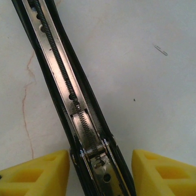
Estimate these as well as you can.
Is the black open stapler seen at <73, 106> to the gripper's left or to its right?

left

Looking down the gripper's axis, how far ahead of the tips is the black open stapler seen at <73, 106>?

The black open stapler seen at <73, 106>: 0.9 cm.

